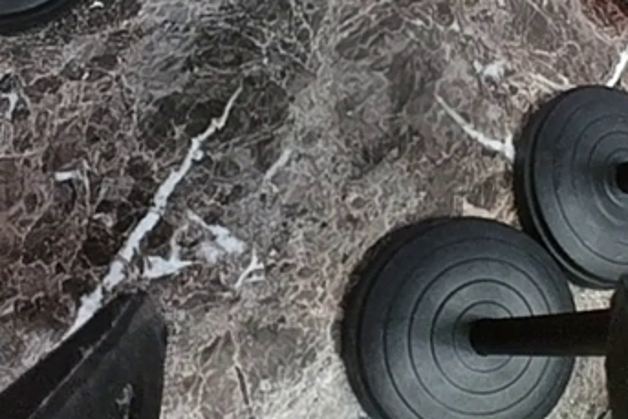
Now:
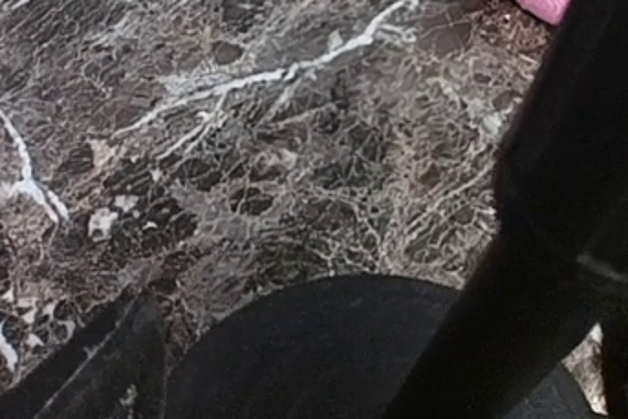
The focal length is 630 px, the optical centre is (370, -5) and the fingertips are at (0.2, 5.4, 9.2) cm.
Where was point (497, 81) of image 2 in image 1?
out of view
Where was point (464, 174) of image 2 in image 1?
out of view
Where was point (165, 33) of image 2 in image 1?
out of view
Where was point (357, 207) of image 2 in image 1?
[294, 2]
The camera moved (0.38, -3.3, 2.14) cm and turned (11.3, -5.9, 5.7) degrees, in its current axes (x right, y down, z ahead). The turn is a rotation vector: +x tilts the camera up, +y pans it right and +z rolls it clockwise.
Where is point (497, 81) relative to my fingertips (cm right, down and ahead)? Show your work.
Same point in image 1: out of view, so can't triangulate
Depth by eye ~ 34.5 cm
Right of the camera = (x - centre x) * depth / focal length = (497 - 370) * 34.5 / 630 = 7.0 cm
Down from the camera = (y - centre y) * depth / focal length = (81 - (-5)) * 34.5 / 630 = 4.7 cm
Offset = (right, down, depth) - fingertips = (7.0, 4.7, 34.5) - (0.2, 5.4, 9.2) = (6.8, -0.7, 25.3) cm
Would closing now pinch that exact spot? no
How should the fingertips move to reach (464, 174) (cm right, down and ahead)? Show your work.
Same point in image 1: out of view, so can't triangulate
Depth by eye ~ 30.3 cm
Right of the camera ~ 4.6 cm
Down from the camera ~ 8.9 cm
Offset = (right, down, depth) - fingertips = (4.6, 8.9, 30.3) - (0.2, 5.4, 9.2) = (4.4, 3.5, 21.1) cm
Would closing now pinch that exact spot? no
